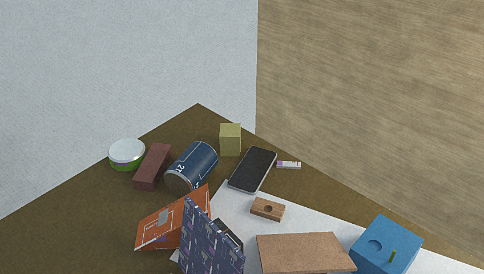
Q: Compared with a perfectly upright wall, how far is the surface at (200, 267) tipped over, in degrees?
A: About 12°.
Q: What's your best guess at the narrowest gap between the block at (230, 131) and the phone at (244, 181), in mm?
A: About 12 mm.
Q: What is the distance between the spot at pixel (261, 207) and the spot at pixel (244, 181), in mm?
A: About 85 mm.
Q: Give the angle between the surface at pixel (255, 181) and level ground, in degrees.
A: About 0°.
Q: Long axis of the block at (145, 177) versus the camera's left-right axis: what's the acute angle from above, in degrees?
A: About 79°.
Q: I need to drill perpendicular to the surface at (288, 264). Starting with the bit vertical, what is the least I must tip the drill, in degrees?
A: About 31°.
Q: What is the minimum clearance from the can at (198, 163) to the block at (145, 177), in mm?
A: About 24 mm.
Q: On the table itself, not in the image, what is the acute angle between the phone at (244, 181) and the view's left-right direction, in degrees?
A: About 66°.
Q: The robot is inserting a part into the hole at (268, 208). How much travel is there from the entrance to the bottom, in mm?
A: About 9 mm.
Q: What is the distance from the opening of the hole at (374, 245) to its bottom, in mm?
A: About 5 mm.
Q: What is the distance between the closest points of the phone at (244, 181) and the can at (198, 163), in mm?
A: About 40 mm.
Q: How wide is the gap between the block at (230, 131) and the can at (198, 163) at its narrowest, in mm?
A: About 40 mm.
